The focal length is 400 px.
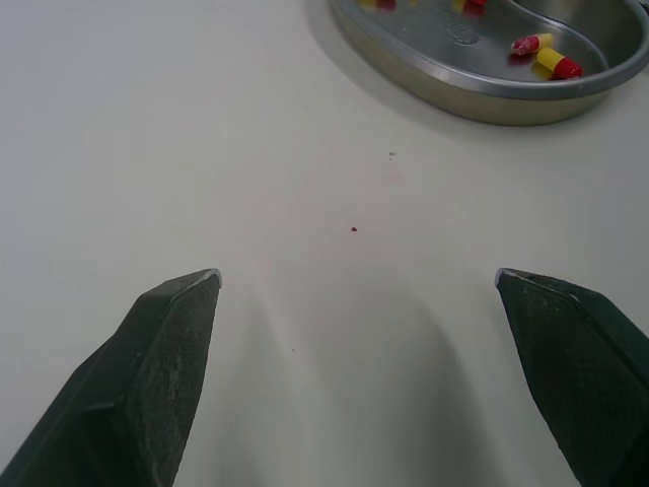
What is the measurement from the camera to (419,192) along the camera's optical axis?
145 millimetres

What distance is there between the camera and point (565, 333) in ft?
0.25

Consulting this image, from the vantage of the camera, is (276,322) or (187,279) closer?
(187,279)

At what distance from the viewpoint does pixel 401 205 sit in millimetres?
142

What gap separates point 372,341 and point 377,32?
13.0 cm

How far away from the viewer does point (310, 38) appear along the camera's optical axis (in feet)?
0.64

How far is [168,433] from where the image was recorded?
0.07m

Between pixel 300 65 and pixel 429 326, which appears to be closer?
pixel 429 326

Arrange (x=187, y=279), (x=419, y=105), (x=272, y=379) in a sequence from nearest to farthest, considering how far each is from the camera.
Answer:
(x=187, y=279) < (x=272, y=379) < (x=419, y=105)

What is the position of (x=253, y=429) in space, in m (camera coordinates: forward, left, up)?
(0.104, 0.019, -0.049)

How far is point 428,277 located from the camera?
0.418 feet

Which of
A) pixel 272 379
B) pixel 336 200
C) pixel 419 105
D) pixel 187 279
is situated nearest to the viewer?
pixel 187 279

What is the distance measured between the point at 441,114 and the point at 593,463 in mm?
139

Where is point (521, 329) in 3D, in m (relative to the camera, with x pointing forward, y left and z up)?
(0.091, -0.045, -0.020)

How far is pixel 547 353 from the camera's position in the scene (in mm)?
81

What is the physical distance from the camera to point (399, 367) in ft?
0.37

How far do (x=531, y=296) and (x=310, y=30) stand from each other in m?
0.17

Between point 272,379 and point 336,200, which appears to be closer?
point 272,379

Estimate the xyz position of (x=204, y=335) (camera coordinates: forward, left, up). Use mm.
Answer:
(91, 28, -21)

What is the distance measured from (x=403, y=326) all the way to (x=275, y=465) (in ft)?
0.17

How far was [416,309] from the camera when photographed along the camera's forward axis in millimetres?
122

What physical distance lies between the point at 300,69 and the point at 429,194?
8.4 centimetres

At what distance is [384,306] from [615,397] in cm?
6.7
